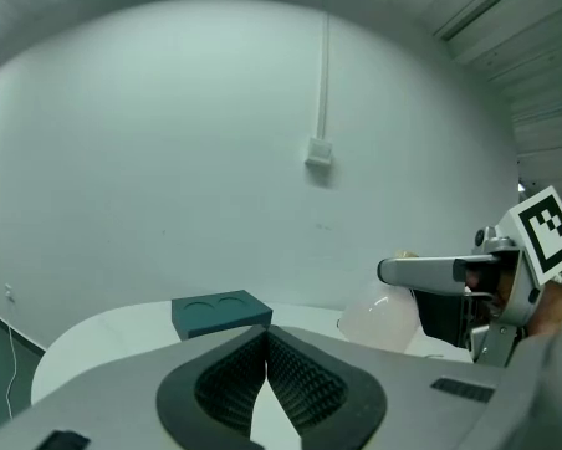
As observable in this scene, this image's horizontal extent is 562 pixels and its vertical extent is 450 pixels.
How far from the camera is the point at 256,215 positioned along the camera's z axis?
663mm

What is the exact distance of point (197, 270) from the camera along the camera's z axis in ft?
2.098

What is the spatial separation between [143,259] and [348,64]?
120.2 centimetres

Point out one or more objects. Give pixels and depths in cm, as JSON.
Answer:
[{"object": "bottle", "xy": [378, 316], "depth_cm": 16.4}]

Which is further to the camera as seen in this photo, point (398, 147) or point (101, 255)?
point (398, 147)

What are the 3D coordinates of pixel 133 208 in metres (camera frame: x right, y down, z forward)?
(-0.554, -0.068, 0.587)

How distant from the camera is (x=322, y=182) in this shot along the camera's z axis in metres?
0.694

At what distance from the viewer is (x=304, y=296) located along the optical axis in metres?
0.713

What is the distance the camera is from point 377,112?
71.8 centimetres

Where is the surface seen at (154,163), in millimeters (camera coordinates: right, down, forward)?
(-464, -234, 591)

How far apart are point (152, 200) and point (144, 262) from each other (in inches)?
9.56

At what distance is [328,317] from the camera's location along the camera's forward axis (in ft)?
2.090

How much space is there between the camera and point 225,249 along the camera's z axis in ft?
2.141

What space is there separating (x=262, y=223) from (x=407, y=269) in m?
0.544

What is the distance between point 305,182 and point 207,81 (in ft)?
1.830

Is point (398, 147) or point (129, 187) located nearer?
point (129, 187)

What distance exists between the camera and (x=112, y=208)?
57.0 cm
